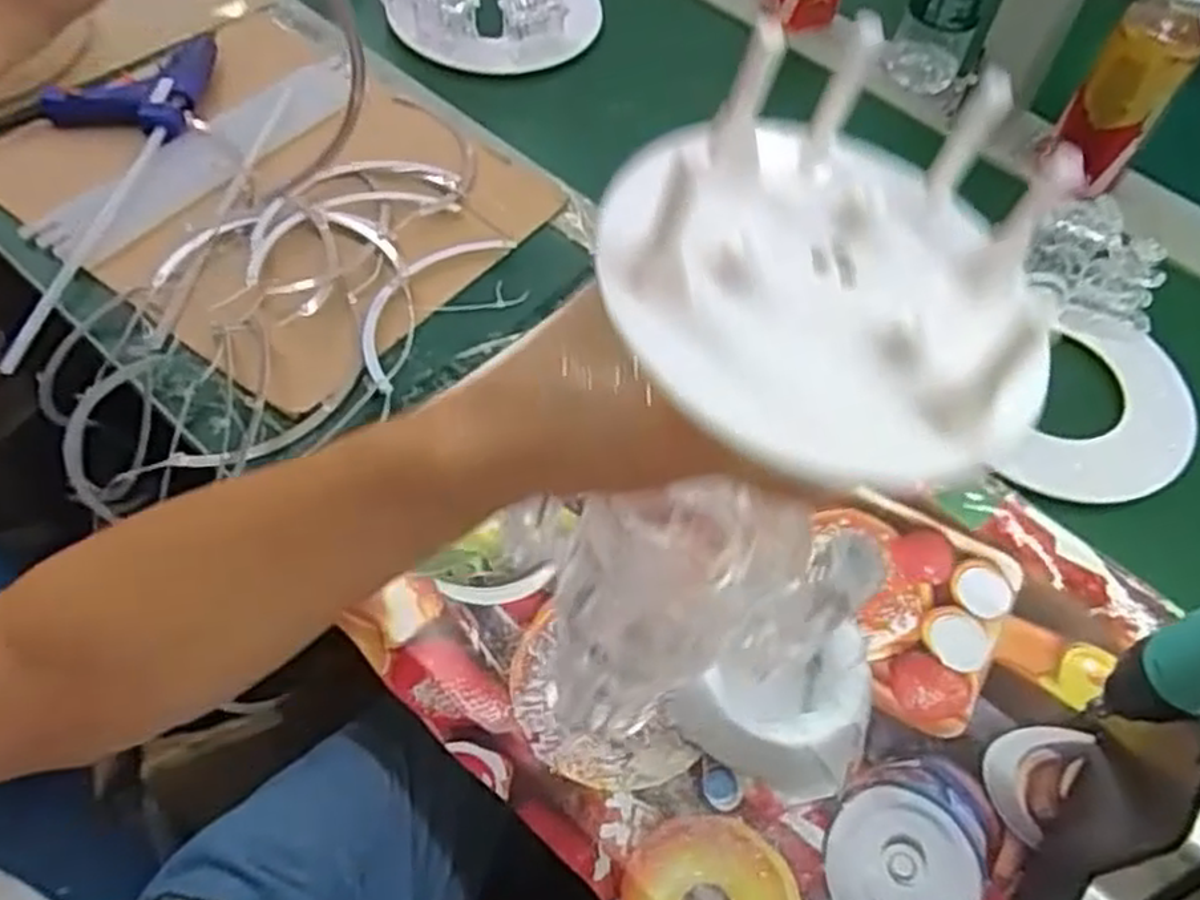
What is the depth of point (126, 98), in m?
0.728
